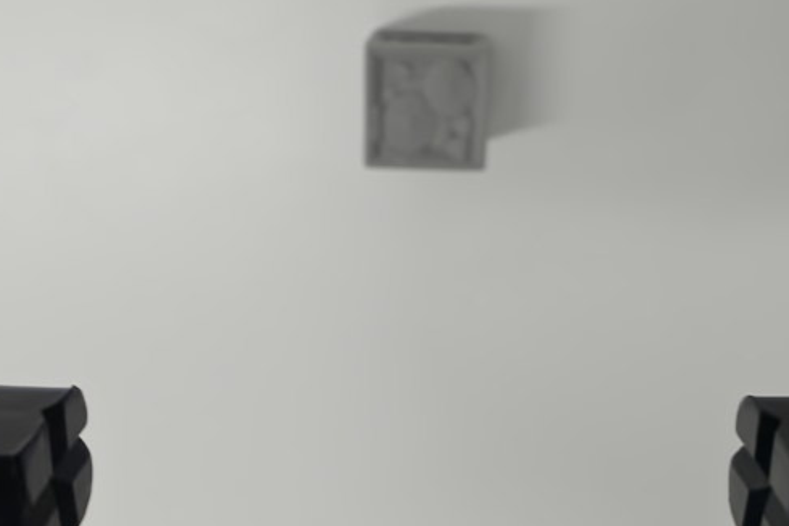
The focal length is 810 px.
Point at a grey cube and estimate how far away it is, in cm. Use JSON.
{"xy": [427, 79], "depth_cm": 34.7}
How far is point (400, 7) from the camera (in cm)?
38.8
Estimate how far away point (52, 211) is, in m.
0.42
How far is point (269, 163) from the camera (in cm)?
40.9
